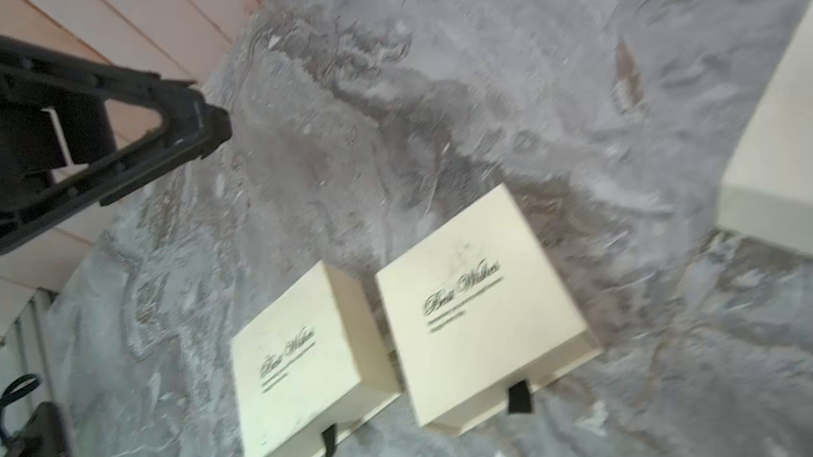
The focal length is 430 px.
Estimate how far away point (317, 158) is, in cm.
36.1
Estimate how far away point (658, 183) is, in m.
0.212
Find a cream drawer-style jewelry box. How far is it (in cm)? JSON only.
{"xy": [488, 322], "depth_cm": 18.8}
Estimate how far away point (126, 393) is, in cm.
36.5
